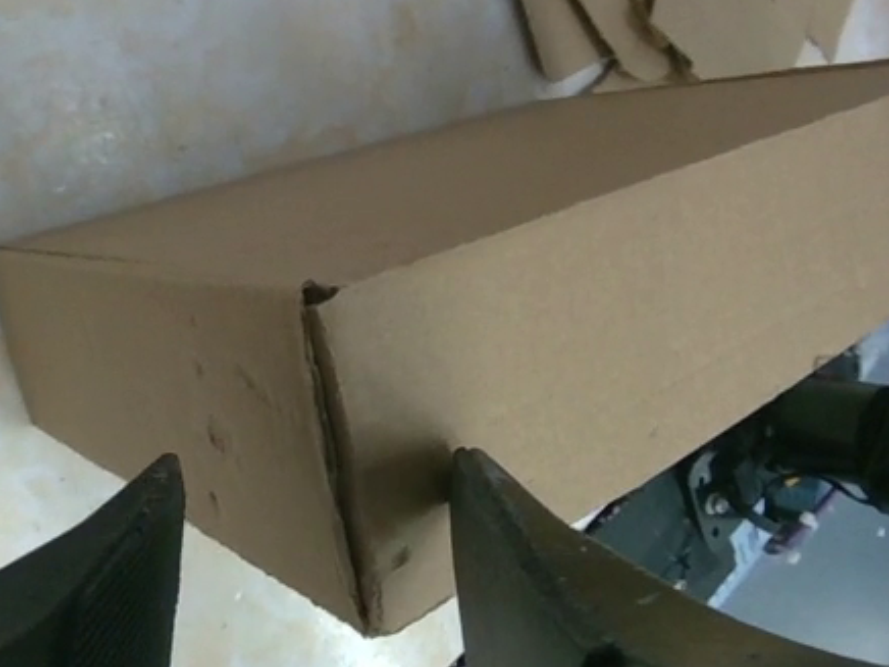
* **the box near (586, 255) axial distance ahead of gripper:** 3.8 cm
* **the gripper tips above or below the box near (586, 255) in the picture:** below
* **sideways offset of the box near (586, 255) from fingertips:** 4.9 cm to the right
